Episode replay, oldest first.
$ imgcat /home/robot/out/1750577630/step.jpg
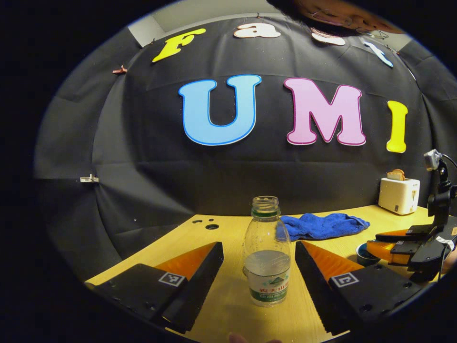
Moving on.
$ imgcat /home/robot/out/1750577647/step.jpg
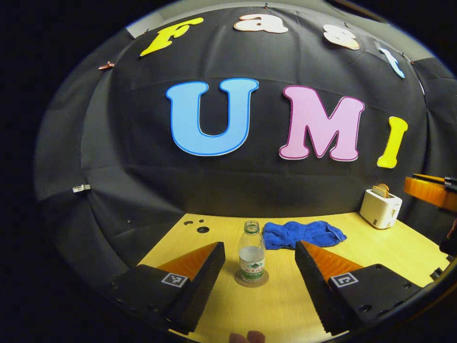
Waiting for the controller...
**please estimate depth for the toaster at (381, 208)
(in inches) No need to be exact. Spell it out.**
Fifteen inches.

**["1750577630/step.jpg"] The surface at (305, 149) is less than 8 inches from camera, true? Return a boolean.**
False

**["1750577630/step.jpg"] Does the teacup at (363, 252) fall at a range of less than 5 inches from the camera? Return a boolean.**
False

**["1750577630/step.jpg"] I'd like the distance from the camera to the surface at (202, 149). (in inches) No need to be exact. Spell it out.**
Twenty-one inches.

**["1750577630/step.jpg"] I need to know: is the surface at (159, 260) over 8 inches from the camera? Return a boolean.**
True

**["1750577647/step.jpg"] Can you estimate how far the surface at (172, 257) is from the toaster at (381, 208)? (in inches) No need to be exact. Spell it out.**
Thirty-two inches.

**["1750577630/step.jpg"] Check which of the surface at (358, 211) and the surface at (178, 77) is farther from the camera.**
The surface at (178, 77).

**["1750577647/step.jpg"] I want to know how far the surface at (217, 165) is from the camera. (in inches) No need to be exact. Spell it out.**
Twenty-one inches.

